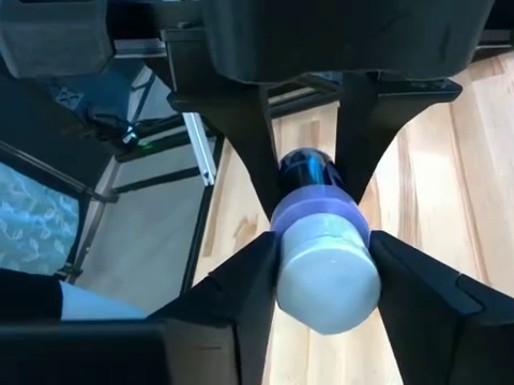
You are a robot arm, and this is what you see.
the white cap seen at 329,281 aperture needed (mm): 25
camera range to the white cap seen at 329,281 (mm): 88
